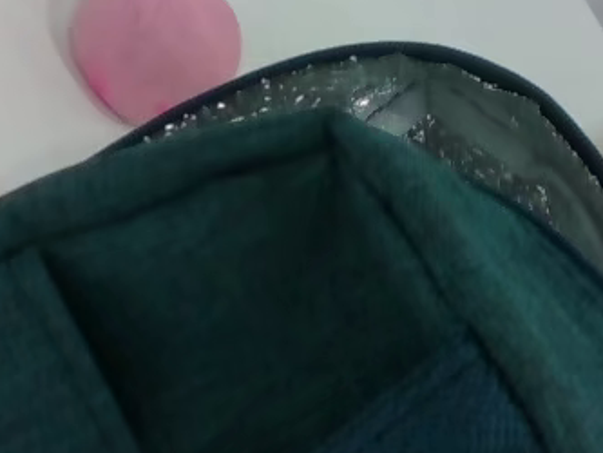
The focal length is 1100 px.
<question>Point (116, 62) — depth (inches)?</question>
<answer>16.6 inches from the camera.</answer>
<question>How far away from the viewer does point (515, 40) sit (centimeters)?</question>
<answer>Point (515, 40) sits about 70.5 centimeters away.</answer>
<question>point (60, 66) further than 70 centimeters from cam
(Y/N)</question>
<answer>N</answer>
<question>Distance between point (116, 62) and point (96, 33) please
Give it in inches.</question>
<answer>~0.5 inches</answer>
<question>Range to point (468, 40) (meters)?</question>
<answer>Estimated at 0.662 meters.</answer>
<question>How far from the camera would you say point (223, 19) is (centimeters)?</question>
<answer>Depth: 44.1 centimeters.</answer>
